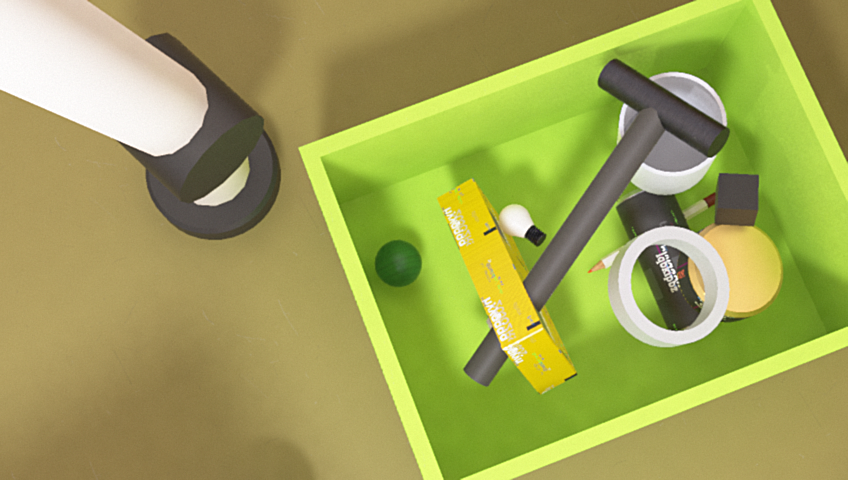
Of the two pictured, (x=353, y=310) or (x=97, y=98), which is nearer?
(x=97, y=98)

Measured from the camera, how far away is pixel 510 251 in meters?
1.032

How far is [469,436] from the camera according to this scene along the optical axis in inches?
43.19

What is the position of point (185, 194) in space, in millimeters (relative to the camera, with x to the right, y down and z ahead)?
(-184, -35, 954)

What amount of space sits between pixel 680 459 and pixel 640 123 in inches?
12.68

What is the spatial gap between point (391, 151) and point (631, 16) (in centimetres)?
30.2

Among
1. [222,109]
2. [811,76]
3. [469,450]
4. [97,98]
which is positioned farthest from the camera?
[811,76]

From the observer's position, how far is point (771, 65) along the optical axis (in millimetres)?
1015

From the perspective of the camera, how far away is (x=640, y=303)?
3.679 ft

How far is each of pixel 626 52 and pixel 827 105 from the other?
257 millimetres

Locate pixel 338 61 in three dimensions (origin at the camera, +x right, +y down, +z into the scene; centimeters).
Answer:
(-8.1, -17.0, 117.4)

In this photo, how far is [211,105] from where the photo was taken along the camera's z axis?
93.2cm

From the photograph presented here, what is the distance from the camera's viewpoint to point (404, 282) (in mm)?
1096

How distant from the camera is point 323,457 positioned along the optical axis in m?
1.097

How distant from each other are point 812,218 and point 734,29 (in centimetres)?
17.5

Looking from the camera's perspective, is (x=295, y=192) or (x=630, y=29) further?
(x=295, y=192)

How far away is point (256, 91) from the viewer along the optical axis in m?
1.168
